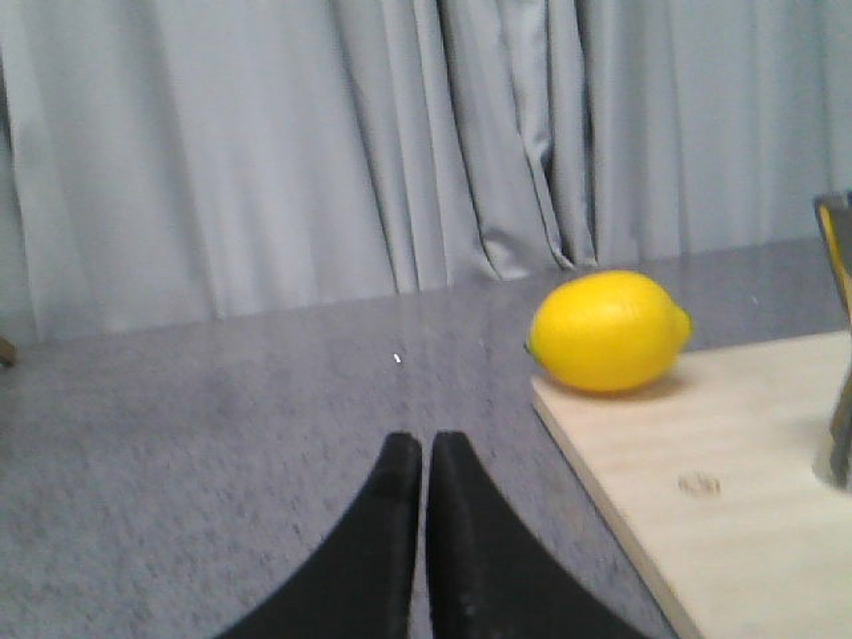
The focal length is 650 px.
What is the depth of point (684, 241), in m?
0.783
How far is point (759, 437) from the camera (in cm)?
32.0
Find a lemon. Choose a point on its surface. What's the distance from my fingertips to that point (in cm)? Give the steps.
Where the fingertips would meet: at (424, 479), depth ~ 11.6 cm
Lemon: at (610, 329), depth ~ 35.2 cm
Forward = object depth - fingertip depth = 35.2 - 11.6 = 23.6 cm
Right of the fingertips ~ 9.9 cm
Down from the fingertips ~ -1.3 cm
Straight-line distance = sqrt(forward**2 + right**2 + down**2) = sqrt(23.6**2 + 9.9**2 + (-1.3)**2) = 25.6 cm
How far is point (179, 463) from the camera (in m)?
0.397
